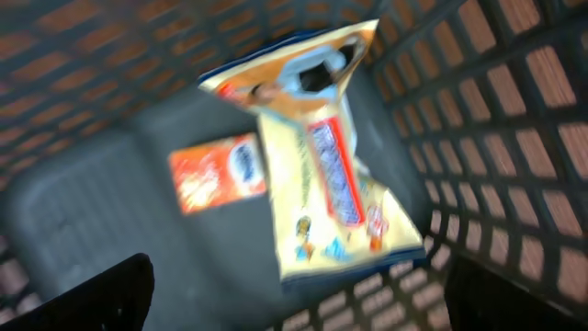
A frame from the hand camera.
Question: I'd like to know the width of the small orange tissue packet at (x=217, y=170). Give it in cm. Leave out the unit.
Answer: 7.7

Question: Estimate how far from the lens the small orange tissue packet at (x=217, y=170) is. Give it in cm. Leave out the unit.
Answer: 25.7

